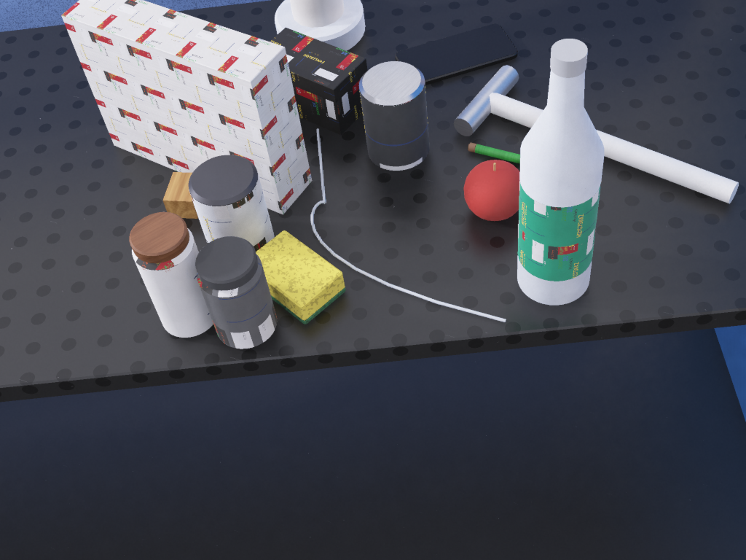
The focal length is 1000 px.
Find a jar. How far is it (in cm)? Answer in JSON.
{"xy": [170, 273], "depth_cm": 97.4}
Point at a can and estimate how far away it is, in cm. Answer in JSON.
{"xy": [231, 200], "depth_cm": 103.2}
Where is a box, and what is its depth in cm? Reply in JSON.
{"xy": [323, 80], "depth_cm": 118.9}
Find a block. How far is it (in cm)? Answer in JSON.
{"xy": [180, 196], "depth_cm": 115.2}
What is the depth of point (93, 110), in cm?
130.9
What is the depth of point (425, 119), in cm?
115.2
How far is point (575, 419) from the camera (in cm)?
171.4
